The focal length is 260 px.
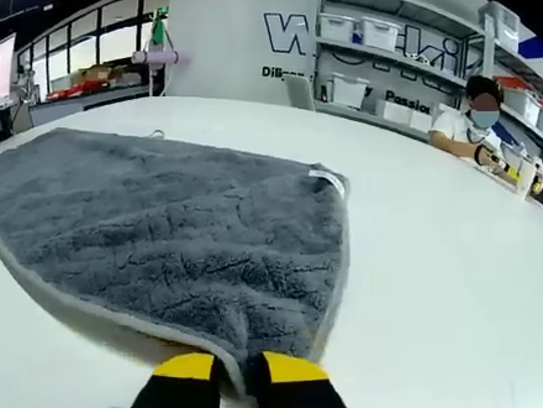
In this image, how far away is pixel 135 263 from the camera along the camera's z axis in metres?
0.147

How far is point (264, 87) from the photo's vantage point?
255.1 cm

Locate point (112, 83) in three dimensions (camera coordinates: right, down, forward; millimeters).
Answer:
(-1577, -1301, 2099)

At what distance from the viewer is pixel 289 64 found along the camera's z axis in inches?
94.24

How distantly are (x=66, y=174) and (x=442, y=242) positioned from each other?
46.0cm

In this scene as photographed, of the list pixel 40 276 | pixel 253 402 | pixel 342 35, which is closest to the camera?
pixel 253 402

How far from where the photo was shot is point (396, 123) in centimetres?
184.3

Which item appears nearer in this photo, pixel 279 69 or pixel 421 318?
pixel 421 318

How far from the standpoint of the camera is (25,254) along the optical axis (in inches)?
5.25

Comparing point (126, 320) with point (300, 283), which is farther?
point (300, 283)

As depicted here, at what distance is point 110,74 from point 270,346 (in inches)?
114.88

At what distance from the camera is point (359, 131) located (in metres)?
0.761

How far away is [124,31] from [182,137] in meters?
4.042

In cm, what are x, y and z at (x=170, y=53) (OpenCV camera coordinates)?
(-92.8, -150.8, 210.0)

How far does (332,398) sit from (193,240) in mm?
136

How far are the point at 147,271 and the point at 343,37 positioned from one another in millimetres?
2200

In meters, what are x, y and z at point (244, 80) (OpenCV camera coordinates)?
(-0.250, -1.323, 2.546)

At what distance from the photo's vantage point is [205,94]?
2620 millimetres

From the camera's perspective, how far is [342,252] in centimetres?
19.1

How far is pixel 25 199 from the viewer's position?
20.0 centimetres

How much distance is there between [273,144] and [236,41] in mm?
2509

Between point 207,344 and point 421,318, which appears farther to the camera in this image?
point 421,318

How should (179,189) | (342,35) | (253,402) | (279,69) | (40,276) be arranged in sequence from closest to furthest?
(253,402), (40,276), (179,189), (342,35), (279,69)
